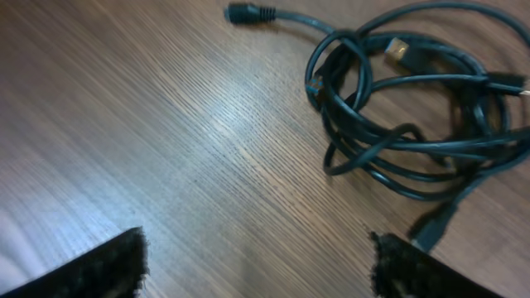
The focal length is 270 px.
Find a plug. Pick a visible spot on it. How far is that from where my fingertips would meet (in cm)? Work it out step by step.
Where the fingertips would meet: pixel (262, 244), depth ~ 9.5 cm
Plug: pixel (242, 12), depth ~ 22.0 cm
Forward = object depth - fingertip depth = 22.0 - 9.5 = 12.5 cm
Right of the fingertips ~ -1.8 cm
Down from the fingertips ~ -14.7 cm
Total distance = sqrt(forward**2 + right**2 + down**2) = sqrt(12.5**2 + (-1.8)**2 + (-14.7)**2) = 19.4 cm
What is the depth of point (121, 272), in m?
0.080
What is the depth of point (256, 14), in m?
0.219
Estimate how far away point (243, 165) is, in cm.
22.0
